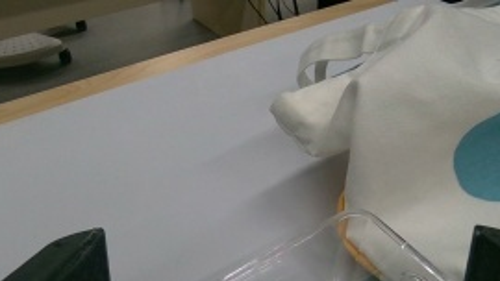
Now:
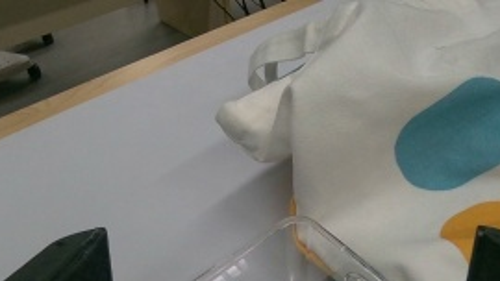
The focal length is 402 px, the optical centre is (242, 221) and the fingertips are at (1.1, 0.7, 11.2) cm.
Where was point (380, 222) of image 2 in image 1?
[432, 227]
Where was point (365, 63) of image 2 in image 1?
[436, 64]
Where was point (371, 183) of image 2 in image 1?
[426, 187]
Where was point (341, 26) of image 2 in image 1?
[405, 29]
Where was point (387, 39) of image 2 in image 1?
[457, 43]
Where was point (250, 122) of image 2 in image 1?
[307, 115]
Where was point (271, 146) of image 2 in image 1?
[326, 141]
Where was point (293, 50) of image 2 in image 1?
[349, 50]
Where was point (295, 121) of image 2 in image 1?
[358, 115]
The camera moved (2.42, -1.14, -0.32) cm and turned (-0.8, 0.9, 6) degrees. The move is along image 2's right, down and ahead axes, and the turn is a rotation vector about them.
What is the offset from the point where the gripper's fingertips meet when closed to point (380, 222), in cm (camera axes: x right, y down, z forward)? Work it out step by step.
Same point in image 1: (432, 227)
Lens distortion: small
Without the rotation = (432, 227) rotated by (0.8, -0.9, -6) degrees = (424, 202)
Parallax in x = 424 - 380 = 44 px
Pixels from centre = 424 - 242 = 182 px
Depth = (focal length · move right - pixels from centre · move ahead) / parallax = (402 · 2.42 - 182 · (-0.32)) / 44 = (972.84 - (-58.24)) / 44 = 1031.08 / 44 = 23.4 cm
Right of the camera = (x - centre x) · depth / focal length = (380 - 242) · 23.4 / 402 = 8.0 cm
Down from the camera = (y - centre y) · depth / focal length = (222 - 221) · 23.4 / 402 = 0.1 cm
From the fingertips = (right, down, depth) - fingertips = (8.0, 0.1, 23.4) - (1.1, 0.7, 11.2) = (6.9, -0.6, 12.2) cm
Between the fingers? no
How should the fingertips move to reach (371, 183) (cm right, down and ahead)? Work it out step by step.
Same point in image 1: (426, 187)
Lens distortion: small
Without the rotation = (426, 187) rotated by (0.8, -0.9, -6) degrees = (414, 163)
Parallax in x = 414 - 371 = 43 px
Pixels from centre = 414 - 242 = 172 px
Depth = (focal length · move right - pixels from centre · move ahead) / parallax = (402 · 2.42 - 172 · (-0.32)) / 43 = (972.84 - (-55.04)) / 43 = 1027.88 / 43 = 23.9 cm
Right of the camera = (x - centre x) · depth / focal length = (371 - 242) · 23.9 / 402 = 7.7 cm
Down from the camera = (y - centre y) · depth / focal length = (183 - 221) · 23.9 / 402 = -2.3 cm
From the fingertips = (right, down, depth) - fingertips = (7.7, -2.3, 23.9) - (1.1, 0.7, 11.2) = (6.6, -3.0, 12.7) cm
Between the fingers? no
